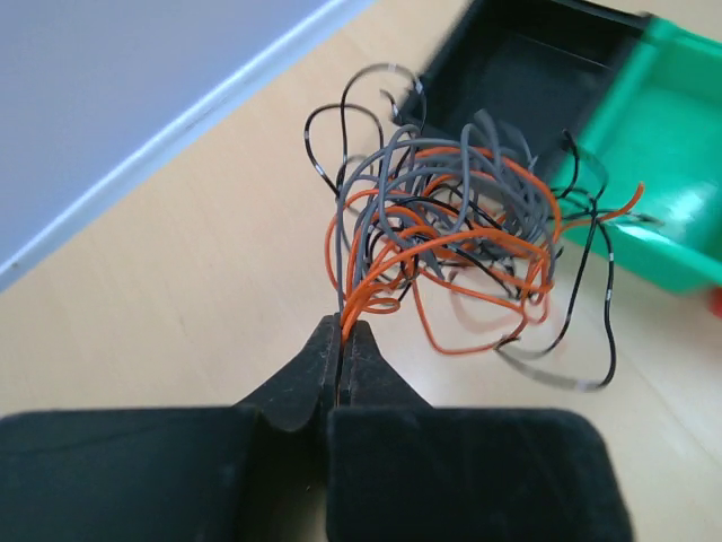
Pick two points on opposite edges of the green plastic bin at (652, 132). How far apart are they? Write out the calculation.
Real size ~ 17.1 cm
Opposite edges: (650, 24), (650, 280)
Apparent size = 280 - 24 = 256 px
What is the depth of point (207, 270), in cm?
41.3
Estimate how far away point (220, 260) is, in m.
0.412
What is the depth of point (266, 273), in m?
0.397
